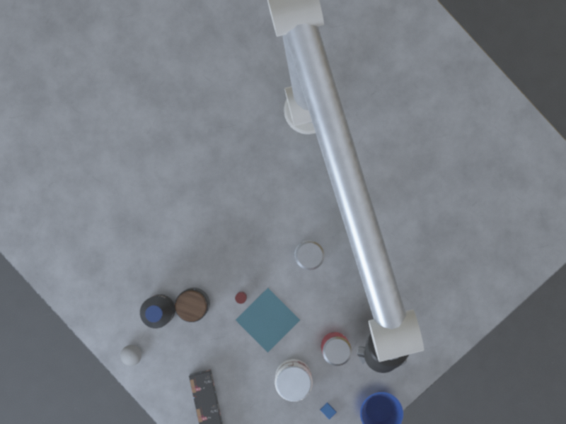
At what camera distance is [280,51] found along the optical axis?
2852 mm

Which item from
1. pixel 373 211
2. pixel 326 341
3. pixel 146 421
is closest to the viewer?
pixel 373 211

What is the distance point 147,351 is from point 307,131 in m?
0.514

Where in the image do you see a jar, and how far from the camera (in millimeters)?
[192,304], 2748 millimeters

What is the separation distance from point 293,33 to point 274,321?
0.728m

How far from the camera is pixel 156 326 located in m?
2.737

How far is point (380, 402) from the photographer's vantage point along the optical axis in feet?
9.322

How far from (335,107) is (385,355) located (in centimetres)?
41.2

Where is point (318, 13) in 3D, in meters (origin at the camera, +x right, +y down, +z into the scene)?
(0.054, -0.303, 2.285)

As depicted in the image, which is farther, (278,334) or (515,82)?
(515,82)

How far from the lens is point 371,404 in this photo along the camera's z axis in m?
2.841

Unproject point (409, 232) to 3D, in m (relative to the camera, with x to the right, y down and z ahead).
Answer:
(0.239, 0.040, 2.849)

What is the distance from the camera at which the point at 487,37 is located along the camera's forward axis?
3503 mm

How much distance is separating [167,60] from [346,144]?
0.626m

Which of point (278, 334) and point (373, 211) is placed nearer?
point (373, 211)

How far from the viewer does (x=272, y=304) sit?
2845 mm

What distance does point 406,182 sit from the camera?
285.0 centimetres

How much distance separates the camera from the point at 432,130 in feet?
9.353
